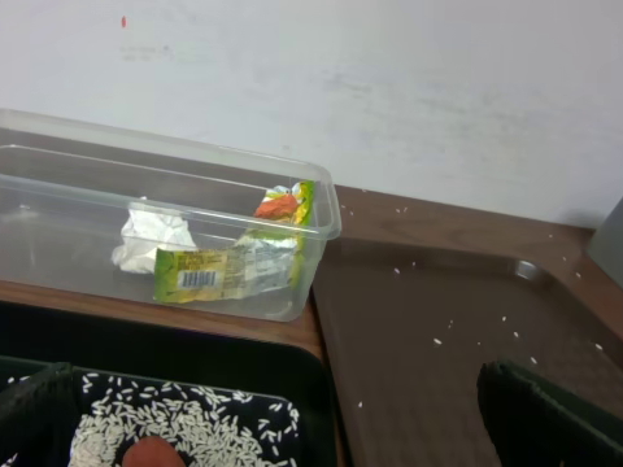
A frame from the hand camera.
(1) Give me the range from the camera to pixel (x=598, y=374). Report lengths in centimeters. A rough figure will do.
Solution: 39 cm
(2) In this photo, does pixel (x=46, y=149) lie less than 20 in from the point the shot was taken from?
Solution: yes
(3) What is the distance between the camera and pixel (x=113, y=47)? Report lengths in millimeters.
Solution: 524 mm
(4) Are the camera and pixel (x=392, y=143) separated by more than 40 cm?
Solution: yes
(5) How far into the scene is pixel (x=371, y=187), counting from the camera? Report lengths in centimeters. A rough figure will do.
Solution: 65 cm
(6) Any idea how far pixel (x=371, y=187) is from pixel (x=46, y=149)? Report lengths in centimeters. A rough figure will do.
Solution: 43 cm
